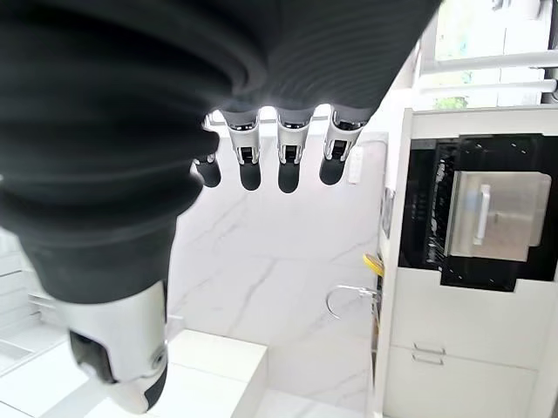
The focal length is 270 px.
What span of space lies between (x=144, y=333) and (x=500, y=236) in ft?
3.710

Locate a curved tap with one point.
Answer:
[356,289]

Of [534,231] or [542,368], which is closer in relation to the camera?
[534,231]

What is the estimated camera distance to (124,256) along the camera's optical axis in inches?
2.37

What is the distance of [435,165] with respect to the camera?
3.447 feet

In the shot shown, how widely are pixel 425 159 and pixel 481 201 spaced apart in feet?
0.847

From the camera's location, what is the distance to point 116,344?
0.071 meters

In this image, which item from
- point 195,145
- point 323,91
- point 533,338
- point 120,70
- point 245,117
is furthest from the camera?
point 533,338

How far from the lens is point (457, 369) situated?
124.5cm

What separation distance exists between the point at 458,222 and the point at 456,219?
0.033 ft

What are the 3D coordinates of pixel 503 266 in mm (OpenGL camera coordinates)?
(835, -142, -966)

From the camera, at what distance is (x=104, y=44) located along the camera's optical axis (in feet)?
0.122

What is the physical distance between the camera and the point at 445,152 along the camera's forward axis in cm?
98.4

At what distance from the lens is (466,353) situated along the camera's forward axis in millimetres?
1223

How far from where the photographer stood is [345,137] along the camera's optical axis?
0.154m

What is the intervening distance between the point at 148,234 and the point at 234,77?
0.040 meters

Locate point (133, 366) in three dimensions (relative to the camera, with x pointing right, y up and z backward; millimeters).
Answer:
(-36, -39, -77)

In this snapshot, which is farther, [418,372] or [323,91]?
[418,372]
